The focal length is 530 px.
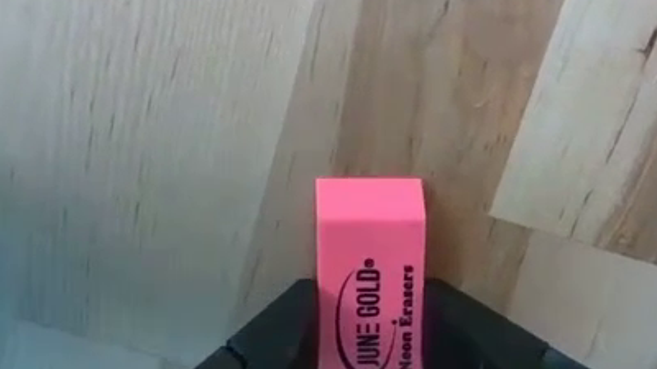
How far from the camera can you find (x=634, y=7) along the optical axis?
0.310ft

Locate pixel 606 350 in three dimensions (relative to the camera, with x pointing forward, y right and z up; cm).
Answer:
(10.5, 5.6, -3.4)

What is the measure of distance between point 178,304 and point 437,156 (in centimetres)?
5.6

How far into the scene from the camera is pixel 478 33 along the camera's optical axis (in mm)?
94

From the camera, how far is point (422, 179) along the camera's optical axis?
0.323 feet

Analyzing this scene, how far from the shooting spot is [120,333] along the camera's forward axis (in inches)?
3.99

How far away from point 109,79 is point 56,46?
0.034ft

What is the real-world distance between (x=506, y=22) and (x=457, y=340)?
5.5cm

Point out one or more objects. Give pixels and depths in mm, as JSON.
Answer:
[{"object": "pink eraser", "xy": [370, 302], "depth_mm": 96}]

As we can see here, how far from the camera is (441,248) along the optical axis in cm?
10.1

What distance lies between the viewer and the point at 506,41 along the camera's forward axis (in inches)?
3.73

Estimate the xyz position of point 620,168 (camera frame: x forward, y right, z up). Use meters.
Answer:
(0.099, 0.055, 0.003)

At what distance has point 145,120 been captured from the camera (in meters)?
0.095

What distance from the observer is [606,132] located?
98 millimetres

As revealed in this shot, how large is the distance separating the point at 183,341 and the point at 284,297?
25 mm
